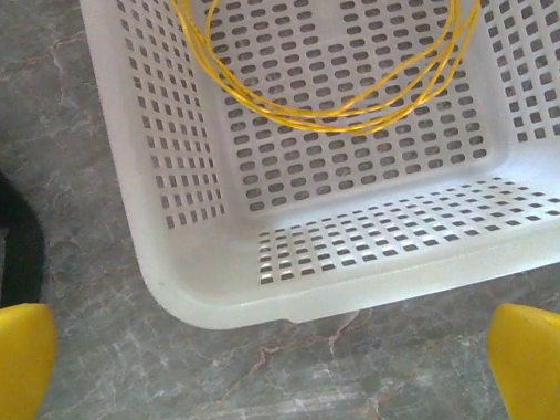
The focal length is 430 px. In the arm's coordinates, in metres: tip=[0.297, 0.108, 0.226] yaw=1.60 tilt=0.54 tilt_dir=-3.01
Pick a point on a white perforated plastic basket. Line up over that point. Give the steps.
White perforated plastic basket: at (377, 233)
Where the gripper would land: (288, 250)
Error right in the image ≈ 0.049 m
Error up in the image ≈ 0.010 m
Image right, in the arm's axes = (cos(yaw), sin(yaw)) = (cos(1.60), sin(1.60)) = (-0.029, 1.000)
Image up, in the arm's axes = (-sin(yaw), cos(yaw)) = (-1.000, -0.029)
Move = error right · image right + error up · image up = 0.049 · (-0.029, 1.000) + 0.010 · (-1.000, -0.029) = (-0.011, 0.049) m
Target = tip + move = (0.297, 0.108) + (-0.011, 0.049) = (0.286, 0.157) m
Length of the move = √((-0.011)² + 0.049²) = 0.050 m
Lined up before moving (within 0.02 m)? 0.050 ≥ 0.02, so no
